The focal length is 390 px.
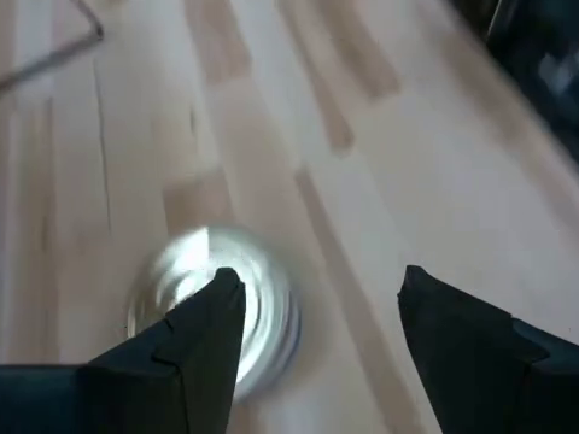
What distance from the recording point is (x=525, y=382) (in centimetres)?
5.7

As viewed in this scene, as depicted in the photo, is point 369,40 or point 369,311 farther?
point 369,40

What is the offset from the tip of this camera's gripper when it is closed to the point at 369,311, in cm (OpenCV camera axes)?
(3.3, 3.0, 9.6)

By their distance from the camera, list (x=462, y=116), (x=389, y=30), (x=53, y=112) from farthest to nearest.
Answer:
(x=53, y=112)
(x=389, y=30)
(x=462, y=116)

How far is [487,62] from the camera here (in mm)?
243

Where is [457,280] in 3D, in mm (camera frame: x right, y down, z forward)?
(86, 33, 201)

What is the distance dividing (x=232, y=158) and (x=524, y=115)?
0.589 ft

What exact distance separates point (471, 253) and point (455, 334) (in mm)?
143

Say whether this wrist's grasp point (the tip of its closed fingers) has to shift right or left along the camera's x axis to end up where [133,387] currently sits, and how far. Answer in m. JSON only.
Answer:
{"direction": "left", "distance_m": 0.027}

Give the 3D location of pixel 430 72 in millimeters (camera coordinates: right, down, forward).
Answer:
(90, -93, 252)

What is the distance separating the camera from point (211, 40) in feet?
1.034

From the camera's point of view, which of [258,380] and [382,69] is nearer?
[258,380]

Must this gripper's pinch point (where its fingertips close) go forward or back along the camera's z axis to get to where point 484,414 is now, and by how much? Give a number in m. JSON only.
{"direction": "back", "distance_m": 0.042}

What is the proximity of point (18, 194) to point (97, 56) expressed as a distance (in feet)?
0.458

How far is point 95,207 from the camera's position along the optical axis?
277 millimetres

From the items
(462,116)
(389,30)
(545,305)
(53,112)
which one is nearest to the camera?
(545,305)

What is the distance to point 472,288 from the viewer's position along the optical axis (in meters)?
0.197

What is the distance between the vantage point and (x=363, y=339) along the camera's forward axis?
200 millimetres

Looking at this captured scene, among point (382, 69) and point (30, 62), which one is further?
point (30, 62)

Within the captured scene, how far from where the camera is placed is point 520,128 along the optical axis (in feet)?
0.732

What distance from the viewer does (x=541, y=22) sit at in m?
0.208

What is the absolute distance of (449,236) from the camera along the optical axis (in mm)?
210

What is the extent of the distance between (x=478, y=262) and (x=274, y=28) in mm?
226

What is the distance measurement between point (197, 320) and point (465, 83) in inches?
9.22

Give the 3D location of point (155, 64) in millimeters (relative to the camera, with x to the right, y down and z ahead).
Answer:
(-112, -126, 322)

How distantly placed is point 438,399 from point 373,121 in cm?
19.5

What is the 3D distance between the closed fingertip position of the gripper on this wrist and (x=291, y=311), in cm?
11.0
